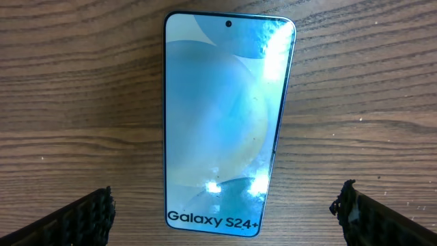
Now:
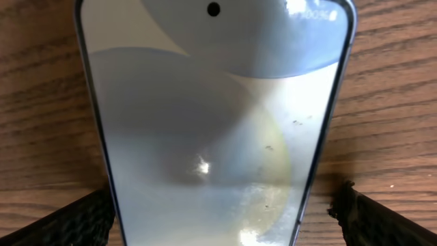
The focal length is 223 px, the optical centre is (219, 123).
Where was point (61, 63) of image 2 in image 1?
[147, 49]
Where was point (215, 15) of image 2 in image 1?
[229, 26]
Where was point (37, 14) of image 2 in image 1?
[141, 24]
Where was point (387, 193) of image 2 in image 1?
[332, 140]
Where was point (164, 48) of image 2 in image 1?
[203, 41]
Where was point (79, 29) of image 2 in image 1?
[163, 31]
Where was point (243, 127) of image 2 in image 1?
[241, 86]
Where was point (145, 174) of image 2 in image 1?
[184, 114]
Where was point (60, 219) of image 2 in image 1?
on the gripper
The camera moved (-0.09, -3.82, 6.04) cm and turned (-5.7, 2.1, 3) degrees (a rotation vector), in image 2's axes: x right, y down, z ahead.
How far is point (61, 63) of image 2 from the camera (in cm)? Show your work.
In image 1: (147, 49)
Lens distortion: small
Without the rotation = (147, 49) rotated by (5.7, -2.1, -3) degrees = (130, 27)
Disparity in x = 130 - 61 = 69 px
Pixels from centre = 130 - 219 = -89 px
Depth = (focal length * move right - pixels from centre * move ahead) / disparity = (223 * (-0.09) - (-89) * 6.04) / 69 = (-20.07 - (-537.56)) / 69 = 517.49 / 69 = 7.5 cm
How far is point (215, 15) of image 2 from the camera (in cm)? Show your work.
In image 1: (229, 26)
Lens distortion: small
Without the rotation = (229, 26) rotated by (5.7, -2.1, -3) degrees = (215, -2)
Disparity in y = -2 - 15 = -17 px
Pixels from centre = -2 - 123 = -125 px
Depth = (focal length * move down - pixels from centre * move ahead) / disparity = (223 * (-3.82) - (-125) * 6.04) / (-17) = (-851.86 - (-755)) / (-17) = -96.86 / (-17) = 5.7 cm
